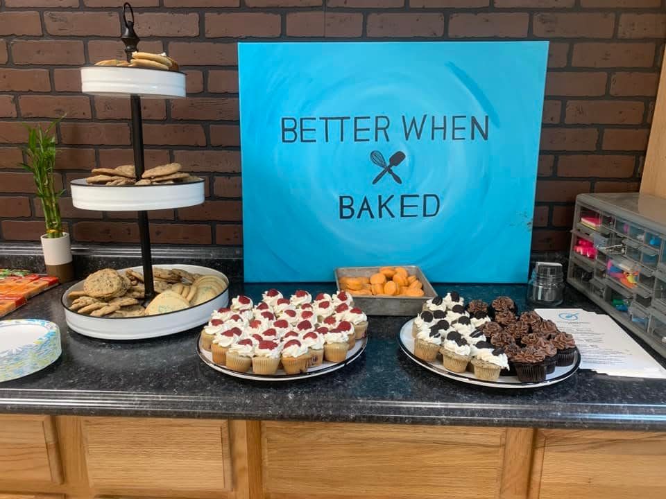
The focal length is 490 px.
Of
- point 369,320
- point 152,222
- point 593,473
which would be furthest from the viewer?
point 152,222

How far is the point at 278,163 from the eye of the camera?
1614 millimetres

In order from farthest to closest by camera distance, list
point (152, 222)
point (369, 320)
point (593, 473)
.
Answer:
1. point (152, 222)
2. point (369, 320)
3. point (593, 473)

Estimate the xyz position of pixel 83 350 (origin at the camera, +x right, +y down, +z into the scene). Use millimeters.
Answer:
(-609, 246, 1191)

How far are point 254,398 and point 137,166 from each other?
0.68m

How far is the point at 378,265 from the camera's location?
1670mm

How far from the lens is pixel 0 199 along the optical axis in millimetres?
1687

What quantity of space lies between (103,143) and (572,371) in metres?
1.54

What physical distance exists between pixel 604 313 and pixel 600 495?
0.55 m

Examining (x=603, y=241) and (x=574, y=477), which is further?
(x=603, y=241)

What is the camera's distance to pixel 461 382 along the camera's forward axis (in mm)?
1056

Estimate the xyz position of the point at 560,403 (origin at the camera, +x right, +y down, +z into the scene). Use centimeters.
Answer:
(46, 31, 98)

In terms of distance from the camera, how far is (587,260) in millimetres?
1521

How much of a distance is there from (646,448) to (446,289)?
0.75 m

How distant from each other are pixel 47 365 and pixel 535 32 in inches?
64.8

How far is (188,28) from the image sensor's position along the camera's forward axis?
1.54 m

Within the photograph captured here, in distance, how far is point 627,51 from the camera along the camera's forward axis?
5.03 ft

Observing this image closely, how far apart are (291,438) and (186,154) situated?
3.35 ft

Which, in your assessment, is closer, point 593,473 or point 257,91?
point 593,473

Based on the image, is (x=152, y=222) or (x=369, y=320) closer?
(x=369, y=320)

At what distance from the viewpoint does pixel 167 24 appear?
154 centimetres

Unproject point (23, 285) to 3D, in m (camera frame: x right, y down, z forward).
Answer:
(-0.97, 0.11, 1.54)

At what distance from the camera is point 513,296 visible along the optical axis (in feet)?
5.17
